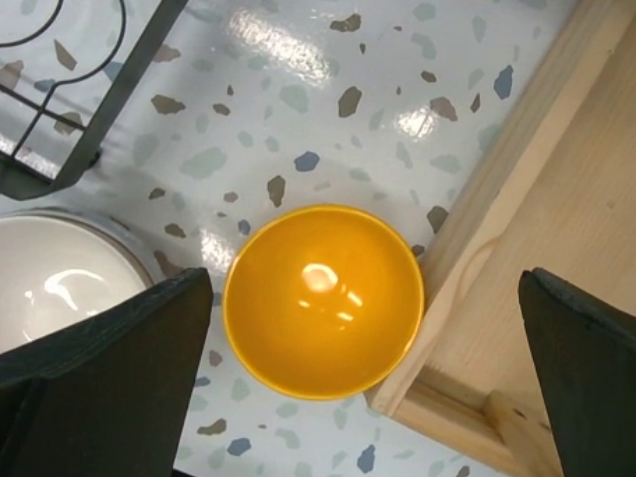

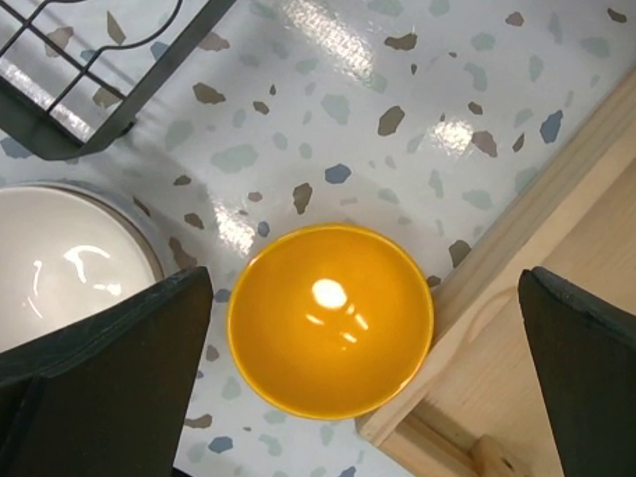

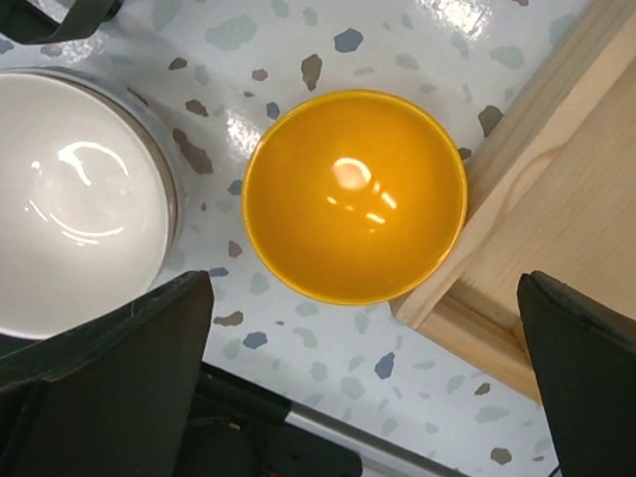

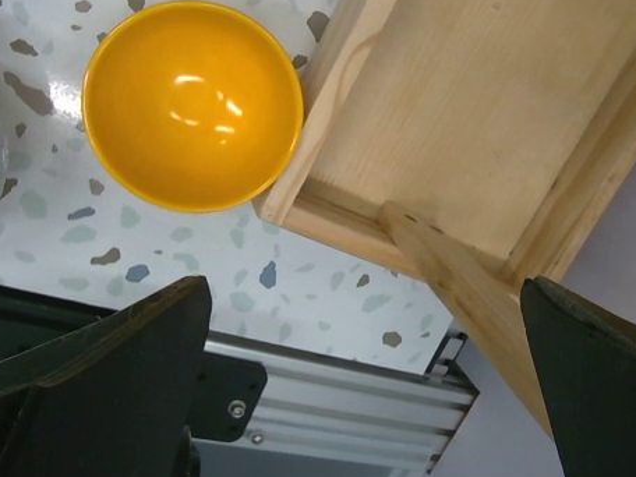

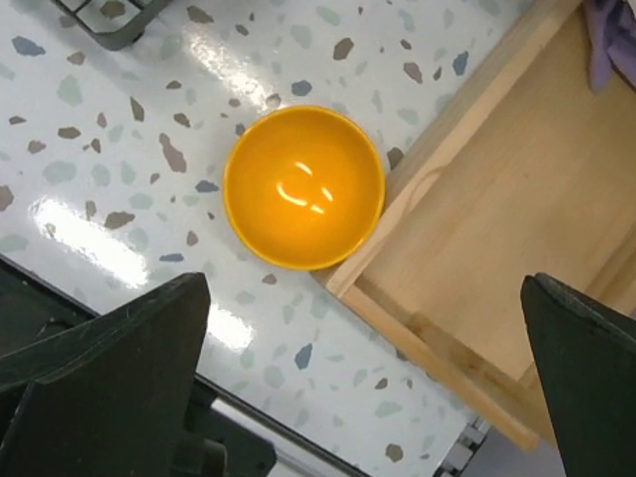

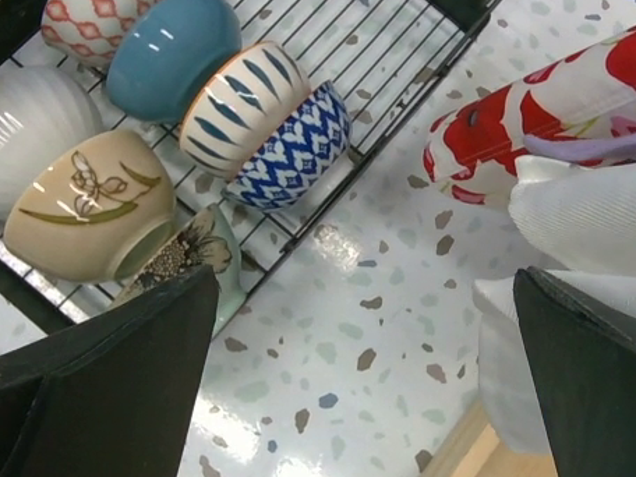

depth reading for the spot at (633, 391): 8 centimeters
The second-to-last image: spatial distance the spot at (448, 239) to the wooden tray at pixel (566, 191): 13 centimeters
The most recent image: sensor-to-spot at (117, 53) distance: 37 centimeters
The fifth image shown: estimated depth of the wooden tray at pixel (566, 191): 48 centimeters
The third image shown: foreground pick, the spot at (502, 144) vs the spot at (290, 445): the spot at (502, 144)
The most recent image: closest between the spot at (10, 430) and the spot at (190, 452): the spot at (10, 430)
